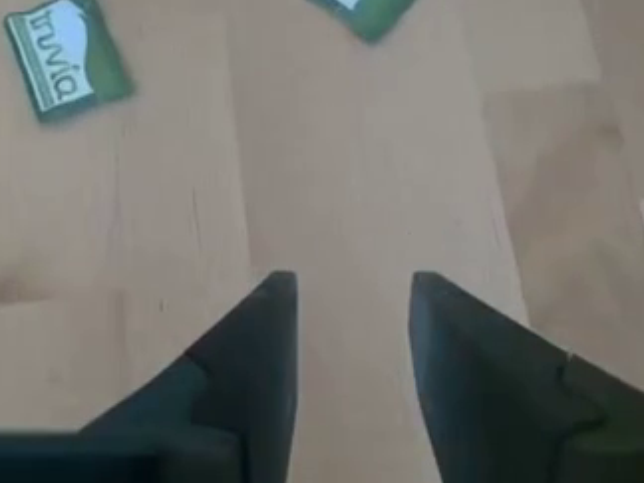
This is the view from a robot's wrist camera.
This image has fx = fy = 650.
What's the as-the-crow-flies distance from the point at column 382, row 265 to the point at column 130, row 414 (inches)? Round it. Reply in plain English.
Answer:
About 7 inches apart.
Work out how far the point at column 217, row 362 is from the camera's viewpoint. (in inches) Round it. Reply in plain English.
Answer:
3 inches, roughly.
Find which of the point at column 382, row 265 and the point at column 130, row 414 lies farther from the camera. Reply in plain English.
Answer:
The point at column 382, row 265 lies farther out.
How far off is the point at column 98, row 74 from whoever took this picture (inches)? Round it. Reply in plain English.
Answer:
10 inches from the camera.
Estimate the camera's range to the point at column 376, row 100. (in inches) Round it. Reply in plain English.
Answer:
The camera is 10 inches from the point at column 376, row 100.
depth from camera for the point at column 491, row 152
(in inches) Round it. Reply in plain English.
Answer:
Looks like 9 inches.
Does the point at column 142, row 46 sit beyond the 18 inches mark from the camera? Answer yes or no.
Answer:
No.
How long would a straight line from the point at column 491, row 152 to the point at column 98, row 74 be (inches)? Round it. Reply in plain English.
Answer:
Straight line: 6 inches.
